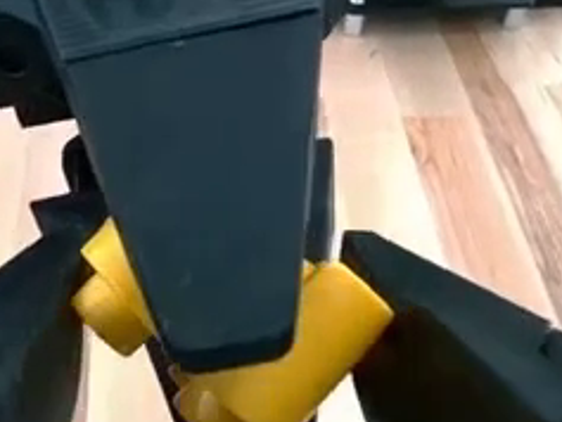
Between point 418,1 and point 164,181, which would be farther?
point 418,1

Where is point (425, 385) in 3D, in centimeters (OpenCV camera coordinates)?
(1.4, 1.8, 8.6)

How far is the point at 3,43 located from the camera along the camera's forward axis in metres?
0.140

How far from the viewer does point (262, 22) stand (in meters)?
0.084

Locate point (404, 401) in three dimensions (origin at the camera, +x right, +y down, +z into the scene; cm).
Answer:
(1.3, 2.1, 9.1)

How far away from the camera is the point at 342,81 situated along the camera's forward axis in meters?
0.495

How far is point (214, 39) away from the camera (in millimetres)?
83

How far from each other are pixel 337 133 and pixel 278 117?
390 mm

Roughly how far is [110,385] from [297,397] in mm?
287

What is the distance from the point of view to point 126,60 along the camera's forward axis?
0.081 metres

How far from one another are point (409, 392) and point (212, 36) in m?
0.044

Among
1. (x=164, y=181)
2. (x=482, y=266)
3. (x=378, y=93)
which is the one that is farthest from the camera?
(x=378, y=93)

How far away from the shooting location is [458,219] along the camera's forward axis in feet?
1.424

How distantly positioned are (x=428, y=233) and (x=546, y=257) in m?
0.058

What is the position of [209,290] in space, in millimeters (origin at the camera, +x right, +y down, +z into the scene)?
(-7, 7, 73)

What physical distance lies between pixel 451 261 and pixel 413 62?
0.503 feet

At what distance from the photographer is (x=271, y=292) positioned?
0.073 metres

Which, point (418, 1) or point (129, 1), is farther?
point (418, 1)

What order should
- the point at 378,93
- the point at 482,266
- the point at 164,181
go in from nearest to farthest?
the point at 164,181 → the point at 482,266 → the point at 378,93

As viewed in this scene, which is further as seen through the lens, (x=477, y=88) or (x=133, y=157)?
(x=477, y=88)

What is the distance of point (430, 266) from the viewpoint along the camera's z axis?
0.319ft

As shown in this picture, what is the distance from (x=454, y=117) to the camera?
18.96 inches

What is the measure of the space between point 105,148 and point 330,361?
3.3cm
